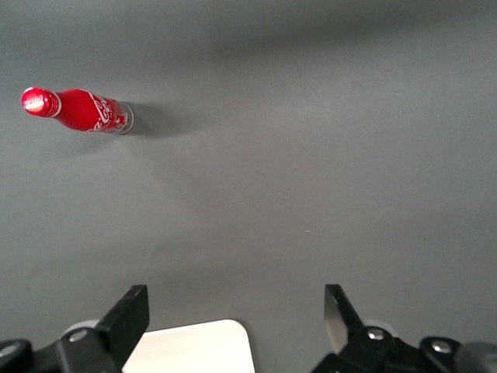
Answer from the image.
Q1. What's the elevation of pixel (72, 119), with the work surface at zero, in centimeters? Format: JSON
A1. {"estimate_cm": 13.6}

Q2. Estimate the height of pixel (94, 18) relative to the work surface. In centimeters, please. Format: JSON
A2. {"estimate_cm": 0.0}

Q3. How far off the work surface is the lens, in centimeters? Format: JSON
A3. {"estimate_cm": 49.3}

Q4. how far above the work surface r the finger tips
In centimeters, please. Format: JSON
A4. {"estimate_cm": 34.6}

